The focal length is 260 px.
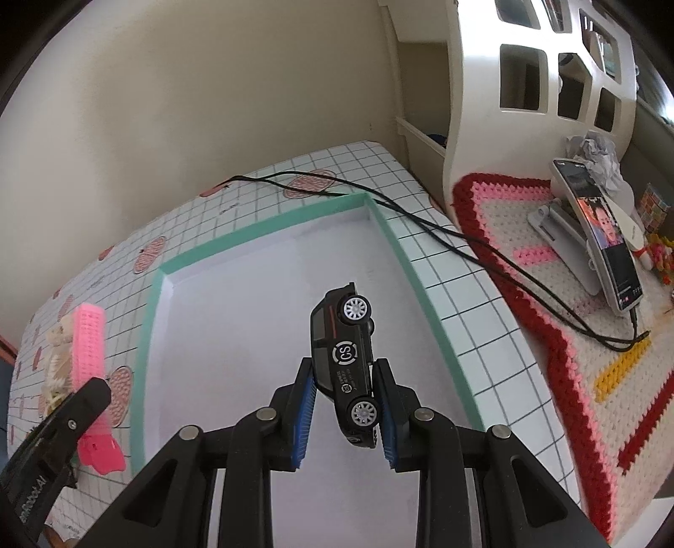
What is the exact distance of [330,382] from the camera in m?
0.10

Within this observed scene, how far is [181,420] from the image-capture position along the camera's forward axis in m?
0.16

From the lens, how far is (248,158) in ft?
1.37

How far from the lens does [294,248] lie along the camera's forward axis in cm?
23.6

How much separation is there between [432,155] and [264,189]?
24.8 cm

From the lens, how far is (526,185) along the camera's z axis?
0.22 metres

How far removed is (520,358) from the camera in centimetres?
14.5

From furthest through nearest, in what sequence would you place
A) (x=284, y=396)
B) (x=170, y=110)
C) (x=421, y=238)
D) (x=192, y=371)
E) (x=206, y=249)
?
(x=170, y=110), (x=206, y=249), (x=421, y=238), (x=192, y=371), (x=284, y=396)

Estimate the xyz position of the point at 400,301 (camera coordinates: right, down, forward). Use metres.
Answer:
(0.043, 0.003, 0.185)

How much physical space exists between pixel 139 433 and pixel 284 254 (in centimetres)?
22.0

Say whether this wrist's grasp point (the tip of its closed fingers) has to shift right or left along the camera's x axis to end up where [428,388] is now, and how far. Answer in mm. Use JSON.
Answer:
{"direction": "right", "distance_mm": 52}

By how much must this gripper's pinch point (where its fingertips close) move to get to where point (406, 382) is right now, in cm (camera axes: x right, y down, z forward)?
(3.9, 1.7, 2.2)

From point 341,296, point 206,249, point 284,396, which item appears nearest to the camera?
point 284,396

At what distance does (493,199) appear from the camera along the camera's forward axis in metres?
0.22

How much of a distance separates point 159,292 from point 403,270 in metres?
0.24

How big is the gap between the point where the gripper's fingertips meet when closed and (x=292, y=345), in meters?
0.06

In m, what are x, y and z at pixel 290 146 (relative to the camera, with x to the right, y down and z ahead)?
(-0.096, -0.281, 0.420)

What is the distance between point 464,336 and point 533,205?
0.19 m

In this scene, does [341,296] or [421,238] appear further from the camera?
[421,238]

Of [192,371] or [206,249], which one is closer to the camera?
[192,371]

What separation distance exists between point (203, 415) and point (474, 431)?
6.96 inches

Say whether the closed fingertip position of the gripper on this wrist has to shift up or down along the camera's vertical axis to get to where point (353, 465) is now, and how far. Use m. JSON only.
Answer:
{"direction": "down", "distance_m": 0.061}

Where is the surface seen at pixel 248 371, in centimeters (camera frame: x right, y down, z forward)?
(-6.7, 5.4, 17.4)

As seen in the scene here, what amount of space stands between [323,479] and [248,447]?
93 millimetres

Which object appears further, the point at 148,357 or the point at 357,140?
the point at 357,140

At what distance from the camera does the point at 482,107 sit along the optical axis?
0.486 feet

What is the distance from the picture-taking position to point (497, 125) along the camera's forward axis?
16.5 centimetres
